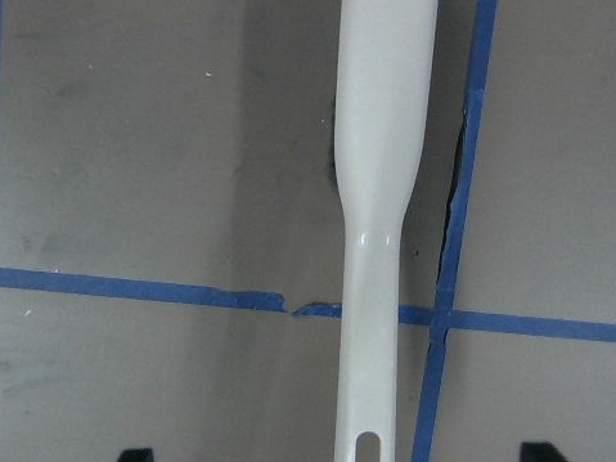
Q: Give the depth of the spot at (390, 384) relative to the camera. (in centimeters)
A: 23.9
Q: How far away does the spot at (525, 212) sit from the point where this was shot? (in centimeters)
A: 30.9
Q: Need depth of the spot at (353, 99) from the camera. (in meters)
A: 0.241
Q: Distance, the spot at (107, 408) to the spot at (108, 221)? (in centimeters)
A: 9.9
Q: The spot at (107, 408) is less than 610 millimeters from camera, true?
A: Yes.
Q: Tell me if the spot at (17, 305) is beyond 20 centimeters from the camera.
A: Yes.
